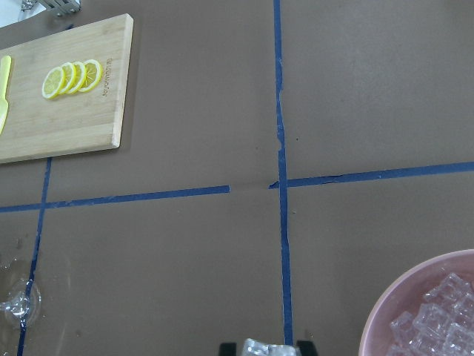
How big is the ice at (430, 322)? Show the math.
Real size ≈ 2.7 cm
Endpoints: (426, 333), (439, 306)
Size in the image = √((439 - 426)² + (333 - 306)²) = 30 px
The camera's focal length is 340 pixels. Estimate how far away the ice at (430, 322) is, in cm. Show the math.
Distance = focal length · real size / size in the image = 340 · 2.7 / 30 = 30.6 cm
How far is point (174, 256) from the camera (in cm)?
45.8
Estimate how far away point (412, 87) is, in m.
0.412
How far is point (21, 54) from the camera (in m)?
0.657
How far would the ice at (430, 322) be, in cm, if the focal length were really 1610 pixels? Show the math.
Distance = focal length · real size / size in the image = 1610 · 2.7 / 30 = 144.9 cm
